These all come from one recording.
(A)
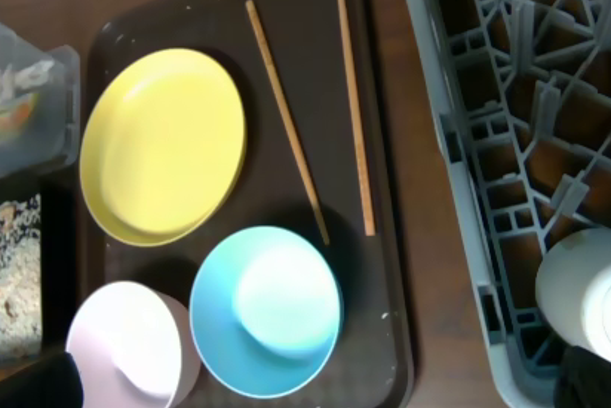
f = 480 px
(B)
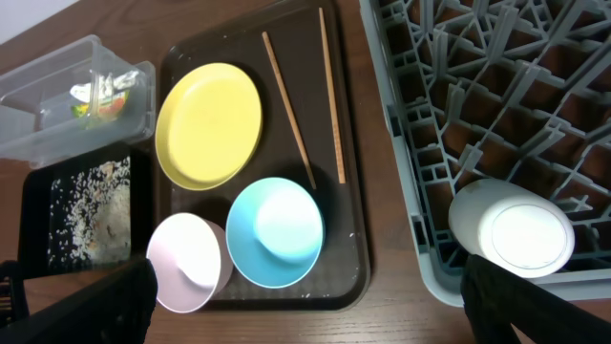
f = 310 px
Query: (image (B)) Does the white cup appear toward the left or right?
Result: right
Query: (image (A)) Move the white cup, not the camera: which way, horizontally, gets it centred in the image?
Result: right
